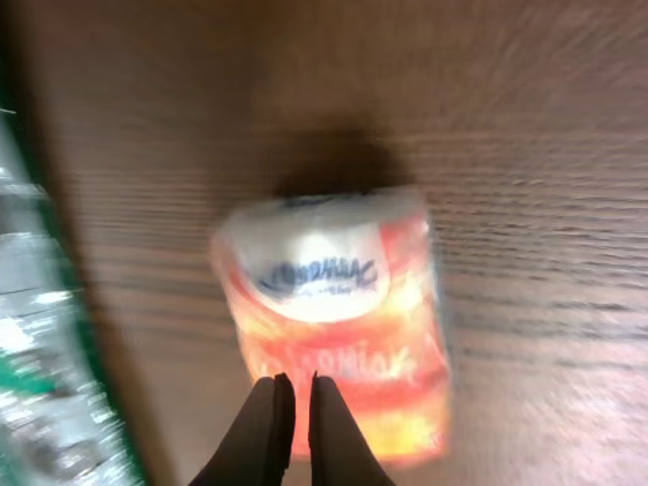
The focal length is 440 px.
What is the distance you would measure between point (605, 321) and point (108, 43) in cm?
17.0

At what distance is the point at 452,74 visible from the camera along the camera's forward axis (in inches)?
4.54

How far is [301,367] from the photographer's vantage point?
11.5 centimetres

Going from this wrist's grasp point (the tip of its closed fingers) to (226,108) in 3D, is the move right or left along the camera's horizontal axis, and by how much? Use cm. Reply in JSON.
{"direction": "left", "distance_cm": 2.2}

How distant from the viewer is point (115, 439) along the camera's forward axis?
7.24 inches

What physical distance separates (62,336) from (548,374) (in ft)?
0.570

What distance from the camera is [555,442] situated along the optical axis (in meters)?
0.153

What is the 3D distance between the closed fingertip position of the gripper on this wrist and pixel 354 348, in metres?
0.025

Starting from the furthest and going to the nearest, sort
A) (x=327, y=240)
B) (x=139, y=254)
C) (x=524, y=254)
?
(x=139, y=254), (x=524, y=254), (x=327, y=240)

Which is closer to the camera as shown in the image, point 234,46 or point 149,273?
point 234,46

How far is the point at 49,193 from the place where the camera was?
0.155 metres

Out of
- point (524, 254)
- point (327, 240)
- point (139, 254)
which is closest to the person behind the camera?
point (327, 240)

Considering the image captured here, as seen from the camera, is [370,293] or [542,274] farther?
[542,274]

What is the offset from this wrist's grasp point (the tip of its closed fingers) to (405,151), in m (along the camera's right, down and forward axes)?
(0.031, -0.060, 0.030)

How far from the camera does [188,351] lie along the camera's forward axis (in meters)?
0.172

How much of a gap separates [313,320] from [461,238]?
52 millimetres

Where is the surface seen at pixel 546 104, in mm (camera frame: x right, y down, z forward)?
(56, -35, 114)

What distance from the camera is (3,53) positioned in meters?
0.137

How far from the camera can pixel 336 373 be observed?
0.375 feet

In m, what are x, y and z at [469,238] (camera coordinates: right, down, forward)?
(0.042, -0.001, 0.132)

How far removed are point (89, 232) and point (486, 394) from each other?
0.153 m

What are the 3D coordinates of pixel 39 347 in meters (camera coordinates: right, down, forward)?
(-0.113, 0.042, 0.165)

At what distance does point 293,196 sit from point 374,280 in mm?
43

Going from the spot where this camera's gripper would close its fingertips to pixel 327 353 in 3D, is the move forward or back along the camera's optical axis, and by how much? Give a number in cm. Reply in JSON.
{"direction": "forward", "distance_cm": 1.8}

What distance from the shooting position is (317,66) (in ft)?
0.394

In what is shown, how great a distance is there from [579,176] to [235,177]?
3.81 inches
